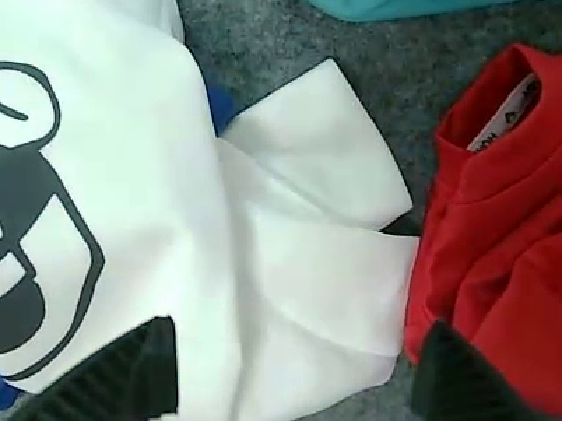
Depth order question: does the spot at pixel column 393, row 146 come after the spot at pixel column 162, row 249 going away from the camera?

Yep

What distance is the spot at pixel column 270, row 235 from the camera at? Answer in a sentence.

From the look of it, the spot at pixel column 270, row 235 is 217 millimetres from the camera.

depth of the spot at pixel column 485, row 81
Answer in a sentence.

The spot at pixel column 485, row 81 lies at roughly 248 millimetres from the camera.

